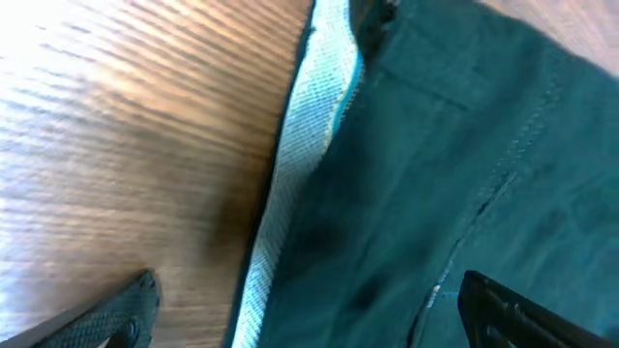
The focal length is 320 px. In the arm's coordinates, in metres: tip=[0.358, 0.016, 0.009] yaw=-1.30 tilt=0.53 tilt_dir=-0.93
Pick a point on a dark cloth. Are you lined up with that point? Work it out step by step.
Dark cloth: pixel (455, 174)
Spot straight below the gripper: (274, 248)
Offset right in the picture ~ 0.097 m
Offset up in the picture ~ 0.017 m
Picture right, in the arm's axes = (cos(yaw), sin(yaw)) = (cos(-1.30), sin(-1.30)) = (0.267, -0.964)
Picture up, in the arm's axes = (-sin(yaw), cos(yaw)) = (0.964, 0.267)
Move = offset right * picture right + offset up * picture up = 0.097 * (0.267, -0.964) + 0.017 * (0.964, 0.267) = (0.042, -0.089) m
Goal = tip + move = (0.358, 0.016) + (0.042, -0.089) = (0.400, -0.073) m
Distance to move = sqrt(0.042**2 + (-0.089)**2) = 0.098 m
Lined up (within 0.02 m)? 0.098 >= 0.02, so no
